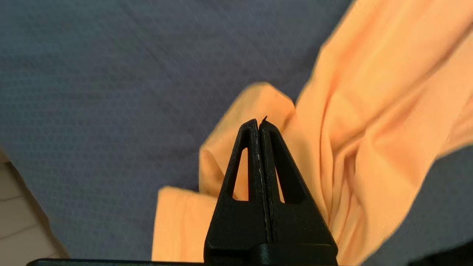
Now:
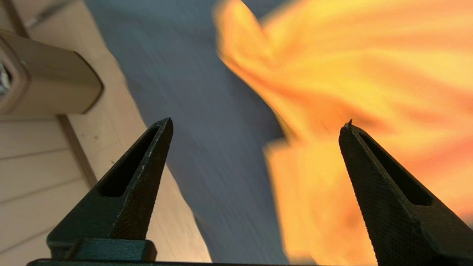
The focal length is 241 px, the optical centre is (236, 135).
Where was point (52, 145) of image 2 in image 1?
out of view
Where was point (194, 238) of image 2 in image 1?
out of view
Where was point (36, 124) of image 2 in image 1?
out of view
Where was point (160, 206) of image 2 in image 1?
hidden
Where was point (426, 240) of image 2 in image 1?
on the gripper
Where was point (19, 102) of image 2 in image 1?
out of view
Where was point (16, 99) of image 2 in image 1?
out of view
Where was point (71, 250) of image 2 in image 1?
on the gripper
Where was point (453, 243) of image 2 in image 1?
on the gripper
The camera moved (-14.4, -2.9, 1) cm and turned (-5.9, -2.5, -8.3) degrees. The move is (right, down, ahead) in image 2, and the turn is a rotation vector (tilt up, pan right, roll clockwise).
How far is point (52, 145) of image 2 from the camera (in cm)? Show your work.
Match in image 1: out of view, so can't triangulate
Depth by eye ≈ 94.5 cm
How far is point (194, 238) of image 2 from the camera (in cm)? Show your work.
Match in image 1: out of view, so can't triangulate
Depth by eye ≈ 95.3 cm
